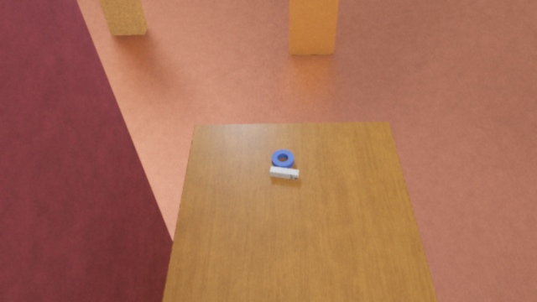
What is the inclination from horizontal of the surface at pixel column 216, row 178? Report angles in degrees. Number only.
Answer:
0
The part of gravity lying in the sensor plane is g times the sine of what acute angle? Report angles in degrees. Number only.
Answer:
42
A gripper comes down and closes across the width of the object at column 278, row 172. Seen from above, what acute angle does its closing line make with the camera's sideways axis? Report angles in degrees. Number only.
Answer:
76
